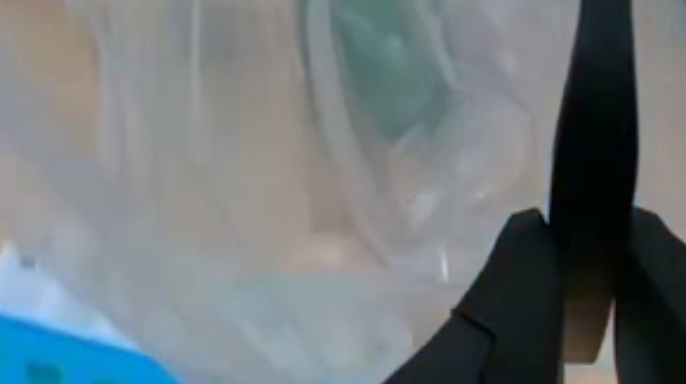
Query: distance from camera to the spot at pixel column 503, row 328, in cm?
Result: 7.1 cm.
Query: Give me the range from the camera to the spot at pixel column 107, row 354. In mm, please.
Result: 363 mm.
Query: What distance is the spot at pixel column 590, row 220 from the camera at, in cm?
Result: 9.5 cm.
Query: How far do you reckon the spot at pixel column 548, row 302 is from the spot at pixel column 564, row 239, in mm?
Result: 22 mm.
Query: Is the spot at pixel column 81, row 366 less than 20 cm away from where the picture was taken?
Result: Nope.
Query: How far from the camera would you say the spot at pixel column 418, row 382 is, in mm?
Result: 63 mm.
